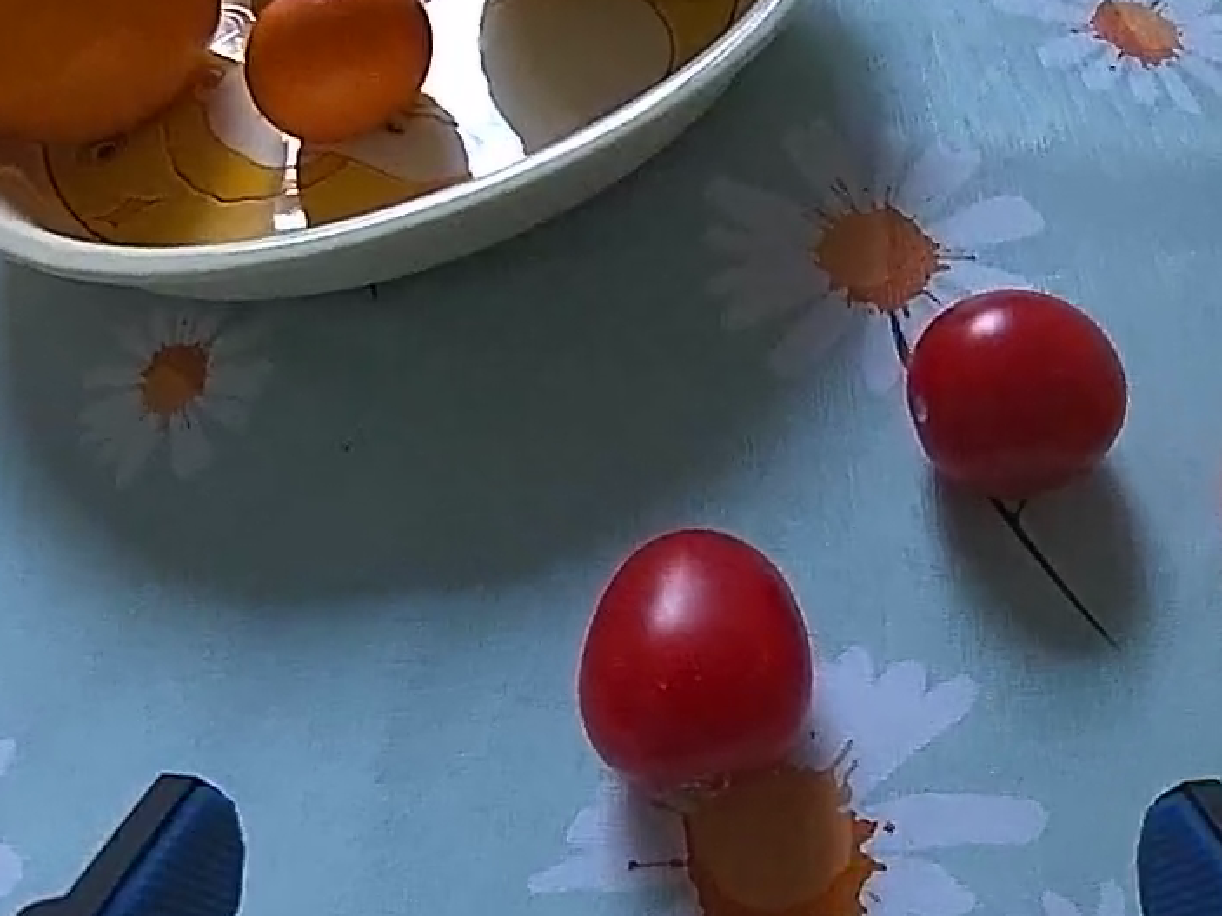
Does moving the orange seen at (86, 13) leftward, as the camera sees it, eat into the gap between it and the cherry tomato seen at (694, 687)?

No

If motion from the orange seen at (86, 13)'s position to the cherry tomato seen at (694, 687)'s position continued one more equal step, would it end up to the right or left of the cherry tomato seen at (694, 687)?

Right

